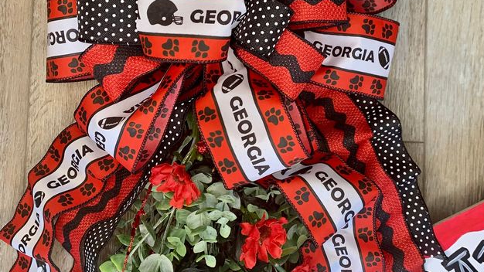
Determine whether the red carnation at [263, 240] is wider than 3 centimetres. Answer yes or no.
yes
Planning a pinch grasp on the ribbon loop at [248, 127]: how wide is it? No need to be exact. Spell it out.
six centimetres
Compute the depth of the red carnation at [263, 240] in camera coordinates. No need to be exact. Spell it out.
seventy-one centimetres
